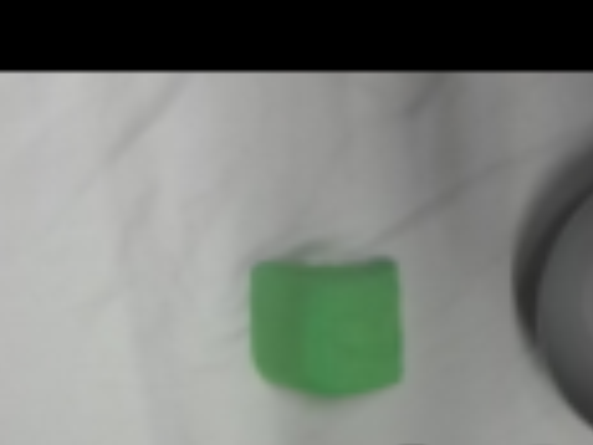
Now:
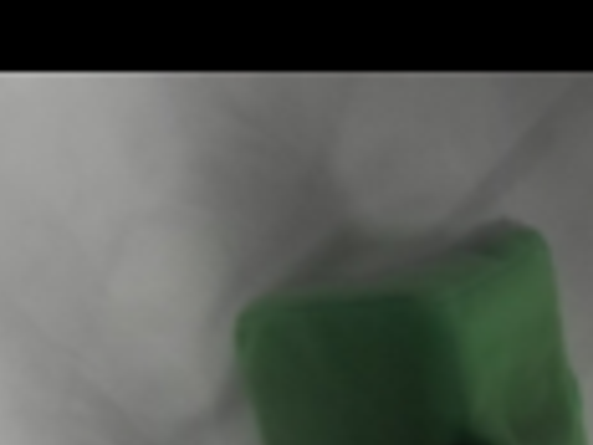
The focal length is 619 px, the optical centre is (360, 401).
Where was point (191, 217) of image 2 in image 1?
[243, 218]
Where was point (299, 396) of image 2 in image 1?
[267, 310]
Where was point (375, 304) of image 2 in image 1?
[302, 280]
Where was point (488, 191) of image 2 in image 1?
[380, 238]
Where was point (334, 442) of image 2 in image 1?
[277, 333]
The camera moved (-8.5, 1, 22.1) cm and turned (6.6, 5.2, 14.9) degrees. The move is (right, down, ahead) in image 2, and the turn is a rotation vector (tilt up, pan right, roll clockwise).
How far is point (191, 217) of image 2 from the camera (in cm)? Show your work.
Match in image 1: (243, 218)
Lens distortion: small
With the camera's turn undone = (243, 218) rotated by (-6.6, -5.2, -14.9) degrees = (153, 332)
Parallax in y = 332 - 217 = 115 px
Pixels from centre = 332 - 401 = -69 px
Depth = (focal length * move down - pixels from centre * move ahead) / parallax = (619 * 1 - (-69) * 22.1) / 115 = (619 - (-1524.9)) / 115 = 2143.9 / 115 = 18.6 cm
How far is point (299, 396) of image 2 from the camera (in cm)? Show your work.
Match in image 1: (267, 310)
Lens distortion: small
With the camera's turn undone = (267, 310) rotated by (-6.6, -5.2, -14.9) degrees = (199, 415)
Parallax in x = 199 - 299 = -100 px
Pixels from centre = 199 - 360 = -161 px
Depth = (focal length * move right - pixels from centre * move ahead) / parallax = (619 * (-8.5) - (-161) * 22.1) / (-100) = (-5261.5 - (-3558.1)) / (-100) = -1703.4 / (-100) = 17.0 cm
